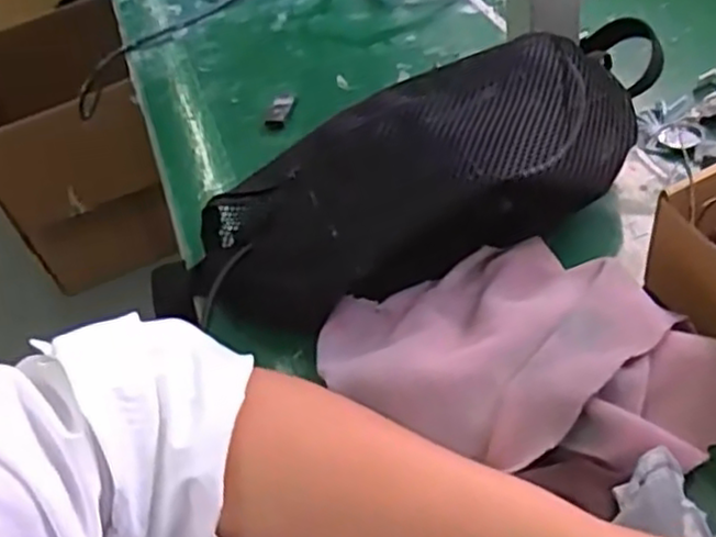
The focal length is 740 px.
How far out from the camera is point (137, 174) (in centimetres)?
142.1

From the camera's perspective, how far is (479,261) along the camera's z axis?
423 millimetres

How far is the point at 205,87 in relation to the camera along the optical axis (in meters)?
0.62

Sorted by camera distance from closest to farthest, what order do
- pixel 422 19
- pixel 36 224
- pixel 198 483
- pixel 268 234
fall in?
1. pixel 198 483
2. pixel 268 234
3. pixel 422 19
4. pixel 36 224

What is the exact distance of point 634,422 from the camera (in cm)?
30.8

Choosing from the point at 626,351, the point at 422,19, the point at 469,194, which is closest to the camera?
the point at 626,351

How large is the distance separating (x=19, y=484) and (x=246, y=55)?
465 mm

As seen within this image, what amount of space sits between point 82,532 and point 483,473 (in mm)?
148

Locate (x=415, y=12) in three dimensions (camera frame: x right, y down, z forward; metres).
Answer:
(0.053, -0.233, 0.671)

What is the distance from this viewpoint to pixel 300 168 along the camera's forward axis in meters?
0.42

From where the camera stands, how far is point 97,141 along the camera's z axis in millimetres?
1363

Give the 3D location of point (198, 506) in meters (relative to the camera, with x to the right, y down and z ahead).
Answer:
(-0.061, 0.092, 0.293)

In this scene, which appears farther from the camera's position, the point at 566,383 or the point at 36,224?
the point at 36,224

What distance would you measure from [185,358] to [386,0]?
1.602 ft

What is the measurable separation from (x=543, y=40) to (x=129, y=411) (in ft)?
1.04

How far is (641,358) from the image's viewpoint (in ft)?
1.07

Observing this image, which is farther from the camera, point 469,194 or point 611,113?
point 611,113

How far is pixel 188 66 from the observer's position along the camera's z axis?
0.66 meters

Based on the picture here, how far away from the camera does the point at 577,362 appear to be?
32.1 centimetres

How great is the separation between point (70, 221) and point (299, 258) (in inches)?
46.41

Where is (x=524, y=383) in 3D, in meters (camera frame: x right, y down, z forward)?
(0.074, 0.051, 0.327)

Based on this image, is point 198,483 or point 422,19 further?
point 422,19

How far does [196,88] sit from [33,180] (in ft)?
2.93
